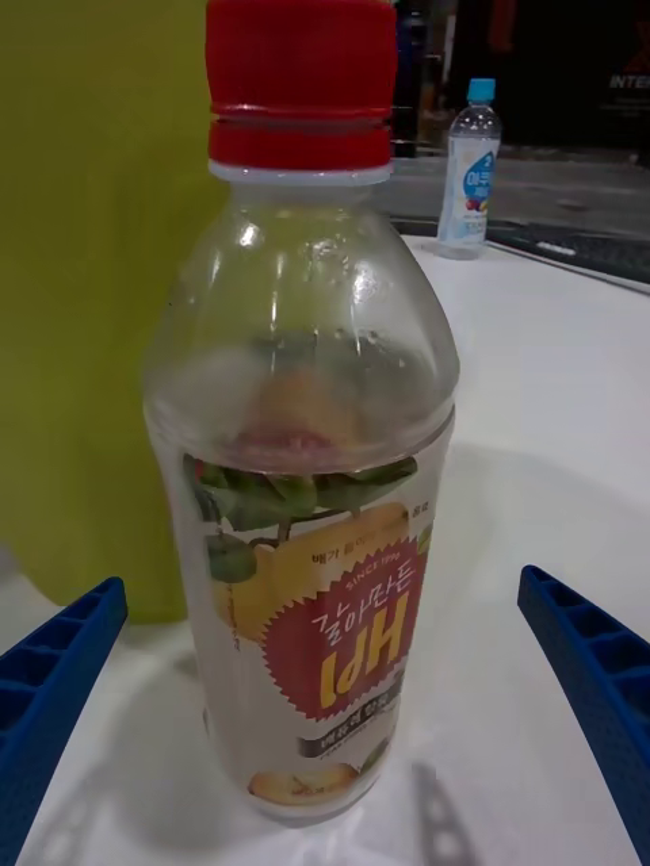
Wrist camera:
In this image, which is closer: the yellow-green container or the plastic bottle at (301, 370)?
The plastic bottle.
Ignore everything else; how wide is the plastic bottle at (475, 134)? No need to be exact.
Maybe 52 mm.
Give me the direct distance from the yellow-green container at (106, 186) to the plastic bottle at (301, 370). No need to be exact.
My estimate is 75 mm.
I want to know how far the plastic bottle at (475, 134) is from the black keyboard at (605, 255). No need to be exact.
About 228 mm, straight-line.
